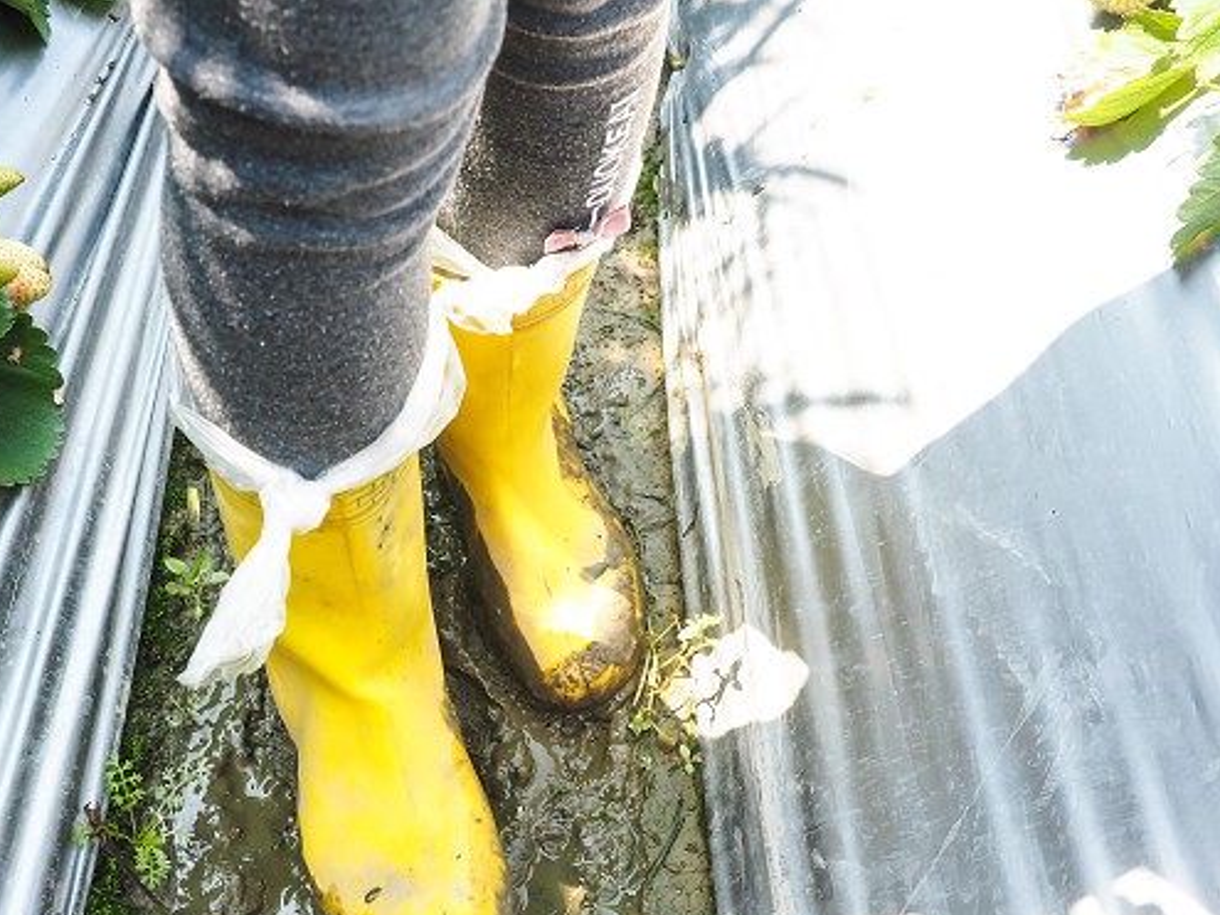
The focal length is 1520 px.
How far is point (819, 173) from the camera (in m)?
0.870
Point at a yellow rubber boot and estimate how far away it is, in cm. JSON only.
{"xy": [380, 741], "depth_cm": 70.0}
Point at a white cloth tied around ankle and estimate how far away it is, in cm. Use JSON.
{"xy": [301, 506], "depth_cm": 55.9}
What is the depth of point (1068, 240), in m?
0.740
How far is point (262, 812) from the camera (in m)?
0.776
